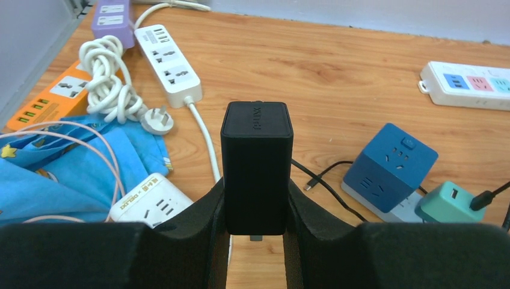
Along its longest axis, the blue socket block at (394, 162) measures 8 cm.
A grasp on the blue socket block at (394, 162) requires a jaw opening of about 6 cm.
Depth-wise, of the blue socket block at (394, 162) and the plug at (156, 120), the nearer is the blue socket block.
The straight-line distance between the blue socket block at (394, 162) and the plug at (156, 120) is 27 cm.
